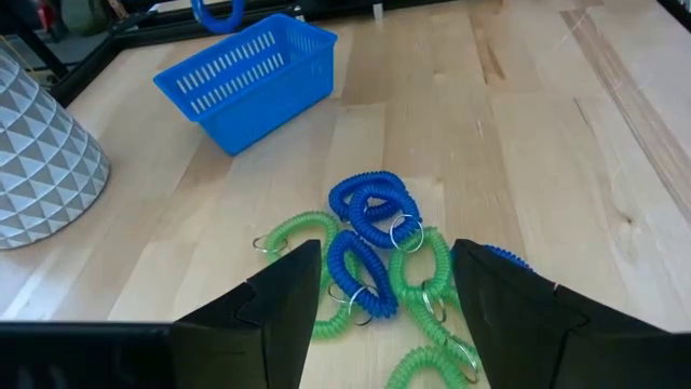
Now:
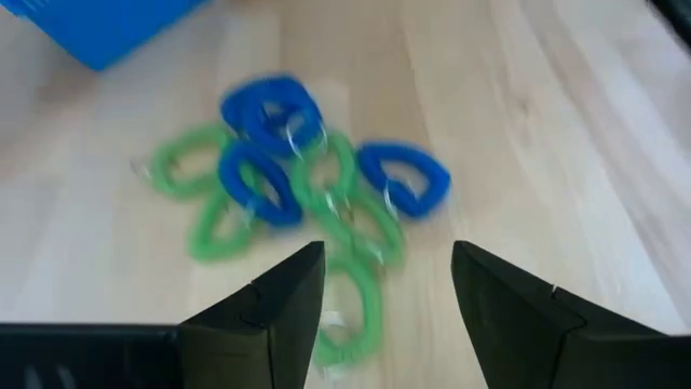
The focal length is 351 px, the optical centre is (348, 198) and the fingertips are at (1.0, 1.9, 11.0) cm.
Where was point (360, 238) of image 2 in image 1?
[452, 338]
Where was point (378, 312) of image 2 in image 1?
out of view
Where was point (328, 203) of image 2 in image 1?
[424, 300]
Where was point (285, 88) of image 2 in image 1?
[387, 182]
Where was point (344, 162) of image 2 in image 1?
[440, 261]
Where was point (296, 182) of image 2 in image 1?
[393, 275]
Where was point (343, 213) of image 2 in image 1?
[437, 312]
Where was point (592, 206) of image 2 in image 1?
out of view
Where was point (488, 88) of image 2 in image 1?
[588, 197]
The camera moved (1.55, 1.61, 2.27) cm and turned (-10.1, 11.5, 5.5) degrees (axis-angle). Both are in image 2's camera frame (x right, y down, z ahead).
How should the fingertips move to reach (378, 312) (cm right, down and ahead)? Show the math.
Same point in image 1: out of view, so can't triangulate
Depth ≈ 16.2 cm
Right of the camera = (x - centre x) * depth / focal length = (378 - 348) * 16.2 / 351 = 1.4 cm
Down from the camera = (y - centre y) * depth / focal length = (312 - 198) * 16.2 / 351 = 5.3 cm
Offset = (right, down, depth) - fingertips = (1.4, 5.3, 16.2) - (1.0, 1.9, 11.0) = (0.4, 3.4, 5.2) cm
Between the fingers? no
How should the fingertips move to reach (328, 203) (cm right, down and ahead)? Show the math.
Same point in image 1: (424, 300)
Lens distortion: small
Corrected for the turn = (424, 300) rotated by (10.1, -11.5, -5.5) degrees = (357, 230)
Disparity in x = 357 - 328 = 29 px
Pixels from centre = 357 - 348 = 9 px
Depth = (focal length * move right - pixels from centre * move ahead) / disparity = (351 * 1.55 - 9 * 2.27) / 29 = (544.05 - 20.43) / 29 = 523.62 / 29 = 18.1 cm
Right of the camera = (x - centre x) * depth / focal length = (328 - 348) * 18.1 / 351 = -1.0 cm
Down from the camera = (y - centre y) * depth / focal length = (203 - 198) * 18.1 / 351 = 0.3 cm
Offset = (right, down, depth) - fingertips = (-1.0, 0.3, 18.1) - (1.0, 1.9, 11.0) = (-2.0, -1.6, 7.1) cm
Between the fingers? no
